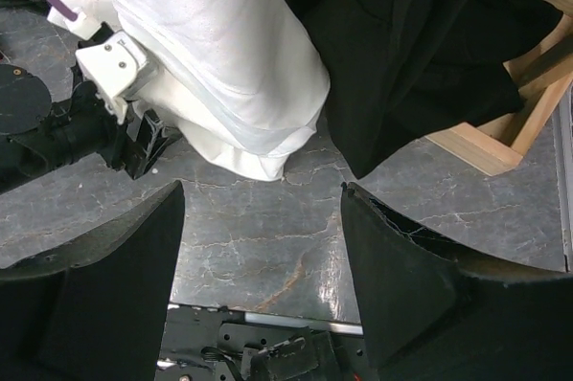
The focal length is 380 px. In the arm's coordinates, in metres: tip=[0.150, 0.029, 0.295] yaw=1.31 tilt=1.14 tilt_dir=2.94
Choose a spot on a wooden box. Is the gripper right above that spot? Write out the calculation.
Wooden box: at (492, 146)
Going straight down, the gripper lands at: (295, 228)
Gap right in the picture: about 0.202 m
Gap up in the picture: about 0.077 m
Picture right, in the arm's axes = (cos(yaw), sin(yaw)) = (cos(1.31), sin(1.31)) = (0.258, 0.966)
Picture up, in the arm's axes = (-sin(yaw), cos(yaw)) = (-0.966, 0.258)
Move = gap right * picture right + gap up * picture up = 0.202 * (0.258, 0.966) + 0.077 * (-0.966, 0.258) = (-0.022, 0.215) m
Goal = tip + move = (0.150, 0.029) + (-0.022, 0.215) = (0.128, 0.244) m
Length of the move = sqrt((-0.022)^2 + 0.215^2) = 0.216 m
Lined up (within 0.02 m)? 0.216 >= 0.02, so no
